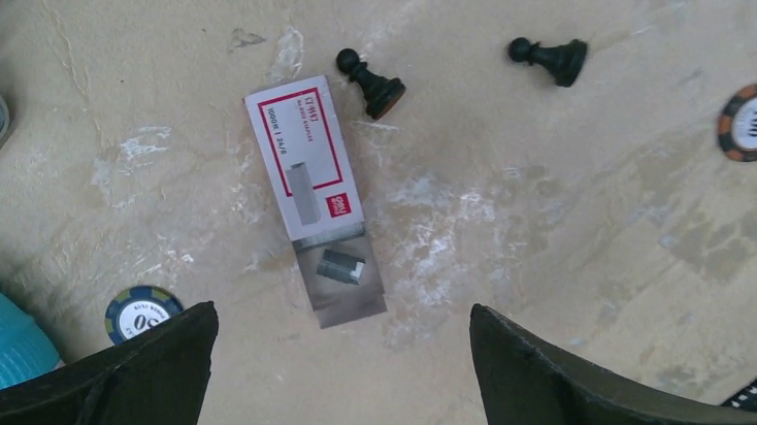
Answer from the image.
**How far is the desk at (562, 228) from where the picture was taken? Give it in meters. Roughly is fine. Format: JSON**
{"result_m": 0.24}

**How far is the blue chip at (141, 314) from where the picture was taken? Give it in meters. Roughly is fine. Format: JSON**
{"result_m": 0.22}

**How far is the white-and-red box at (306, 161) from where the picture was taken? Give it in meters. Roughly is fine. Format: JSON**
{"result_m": 0.20}

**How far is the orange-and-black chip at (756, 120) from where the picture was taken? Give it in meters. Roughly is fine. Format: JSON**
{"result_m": 0.23}

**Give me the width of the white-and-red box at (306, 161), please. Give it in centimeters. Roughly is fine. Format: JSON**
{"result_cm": 4}

